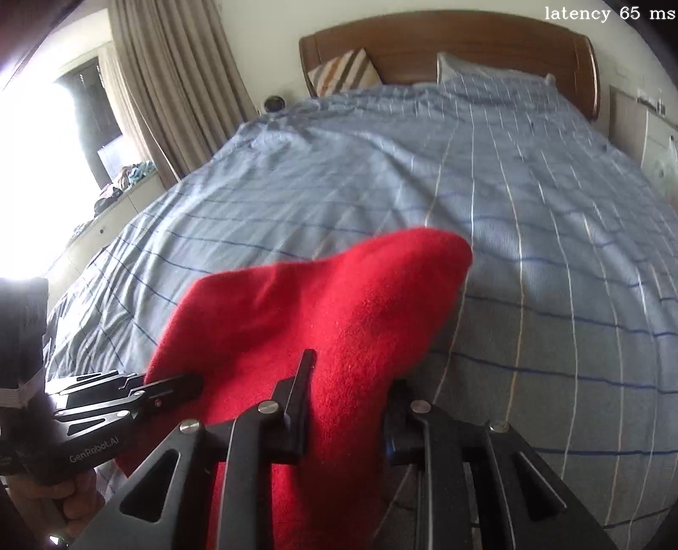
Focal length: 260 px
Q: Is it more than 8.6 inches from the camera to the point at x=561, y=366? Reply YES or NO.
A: NO
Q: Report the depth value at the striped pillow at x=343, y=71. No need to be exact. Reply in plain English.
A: Relative to the camera, the striped pillow at x=343, y=71 sits at a depth of 42 inches.
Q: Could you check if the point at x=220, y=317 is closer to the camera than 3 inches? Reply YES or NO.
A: NO
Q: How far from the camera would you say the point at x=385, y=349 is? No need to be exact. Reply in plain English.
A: Along the camera's viewing axis, the point at x=385, y=349 is 4 inches out.
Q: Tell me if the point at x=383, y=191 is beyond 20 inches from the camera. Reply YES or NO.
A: NO
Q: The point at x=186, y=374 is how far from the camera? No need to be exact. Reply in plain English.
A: The camera is separated from the point at x=186, y=374 by 6 inches.
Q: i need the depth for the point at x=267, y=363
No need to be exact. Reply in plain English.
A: The image puts the point at x=267, y=363 at a depth of 6 inches.
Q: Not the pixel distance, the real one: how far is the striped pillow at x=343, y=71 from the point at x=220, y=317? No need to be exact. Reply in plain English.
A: As the crow flies, the striped pillow at x=343, y=71 to the point at x=220, y=317 is 61 inches.
